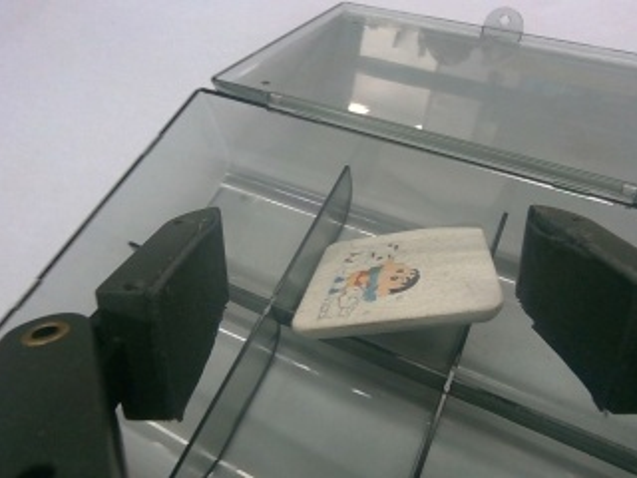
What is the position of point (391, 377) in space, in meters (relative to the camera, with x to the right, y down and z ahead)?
(0.024, 0.046, 0.143)

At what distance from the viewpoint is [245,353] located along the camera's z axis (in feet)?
0.428

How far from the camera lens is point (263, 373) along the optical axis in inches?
5.88

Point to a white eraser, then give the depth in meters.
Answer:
(399,285), 0.123 meters

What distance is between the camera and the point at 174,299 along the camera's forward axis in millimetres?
75

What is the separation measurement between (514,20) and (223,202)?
173 millimetres

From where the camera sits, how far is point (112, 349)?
0.069 meters

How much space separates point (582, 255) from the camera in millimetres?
80

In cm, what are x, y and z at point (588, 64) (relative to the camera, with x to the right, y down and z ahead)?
(13.3, -8.6, 20.5)

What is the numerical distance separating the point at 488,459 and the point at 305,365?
0.064 m

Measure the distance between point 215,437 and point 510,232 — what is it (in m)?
0.122

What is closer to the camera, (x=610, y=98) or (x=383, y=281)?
(x=383, y=281)

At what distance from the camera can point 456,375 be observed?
0.463 ft

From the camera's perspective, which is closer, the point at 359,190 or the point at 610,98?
the point at 359,190

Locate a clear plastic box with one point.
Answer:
(154, 184)

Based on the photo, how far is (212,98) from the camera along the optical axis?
16.5 centimetres

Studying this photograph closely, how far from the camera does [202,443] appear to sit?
0.139 m

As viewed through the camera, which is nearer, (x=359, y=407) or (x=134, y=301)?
(x=134, y=301)

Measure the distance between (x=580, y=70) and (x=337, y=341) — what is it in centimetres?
18.1
